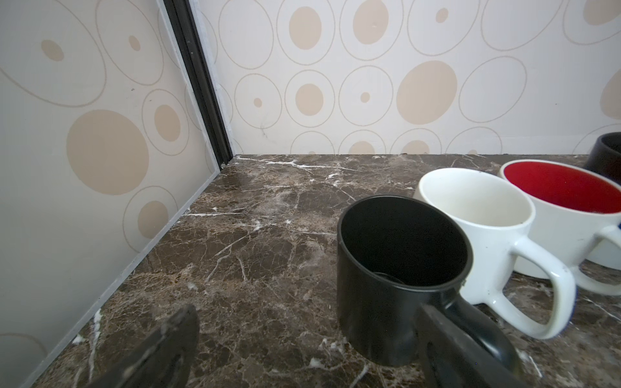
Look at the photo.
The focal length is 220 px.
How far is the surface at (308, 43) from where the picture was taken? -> 0.398 m.
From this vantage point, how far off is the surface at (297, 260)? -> 0.253 m.
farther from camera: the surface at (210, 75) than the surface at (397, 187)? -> Yes.
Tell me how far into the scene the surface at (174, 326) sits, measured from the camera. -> 0.078 m.
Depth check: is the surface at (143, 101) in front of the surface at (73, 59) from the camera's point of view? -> No.
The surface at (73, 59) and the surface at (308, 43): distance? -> 0.329 m.
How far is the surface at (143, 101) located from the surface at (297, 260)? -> 0.334 m.
